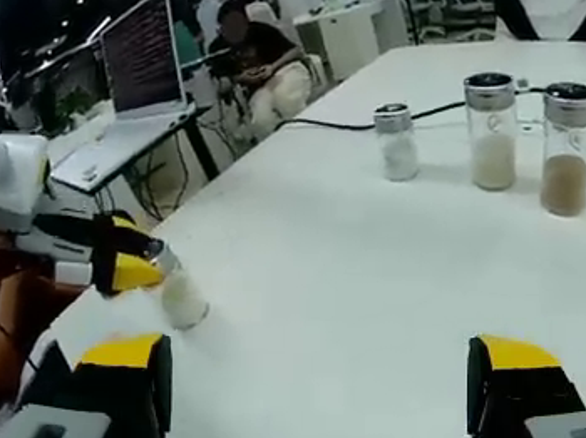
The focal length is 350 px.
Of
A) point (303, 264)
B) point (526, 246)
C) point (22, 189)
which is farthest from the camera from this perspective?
point (303, 264)

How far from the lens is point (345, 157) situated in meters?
0.534

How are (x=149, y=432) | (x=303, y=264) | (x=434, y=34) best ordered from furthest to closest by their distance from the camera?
(x=434, y=34), (x=303, y=264), (x=149, y=432)

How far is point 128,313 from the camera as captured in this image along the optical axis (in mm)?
398

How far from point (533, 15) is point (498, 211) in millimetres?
942

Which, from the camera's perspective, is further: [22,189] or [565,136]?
[565,136]

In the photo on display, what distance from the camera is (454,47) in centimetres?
88.8

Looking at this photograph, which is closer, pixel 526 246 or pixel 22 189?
pixel 22 189

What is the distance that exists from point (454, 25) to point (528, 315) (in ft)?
14.984

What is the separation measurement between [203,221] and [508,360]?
1.572 ft

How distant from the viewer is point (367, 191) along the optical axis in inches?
17.31

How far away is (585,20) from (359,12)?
276.2cm

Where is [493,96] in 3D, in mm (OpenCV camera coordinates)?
(195, -117, 289)

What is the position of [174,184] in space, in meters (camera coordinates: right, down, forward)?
(-0.874, -0.240, 2.498)

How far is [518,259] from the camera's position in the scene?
26.9 cm

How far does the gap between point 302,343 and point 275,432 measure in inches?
3.29

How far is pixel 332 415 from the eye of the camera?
22.7 cm

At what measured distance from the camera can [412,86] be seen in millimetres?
705

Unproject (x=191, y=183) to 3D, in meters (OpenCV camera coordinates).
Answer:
(-0.710, -0.242, 2.387)

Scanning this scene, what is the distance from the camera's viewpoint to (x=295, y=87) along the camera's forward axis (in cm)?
198.2

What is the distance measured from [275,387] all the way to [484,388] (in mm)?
211

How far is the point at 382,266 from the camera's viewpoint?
330mm

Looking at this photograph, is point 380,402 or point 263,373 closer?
point 380,402
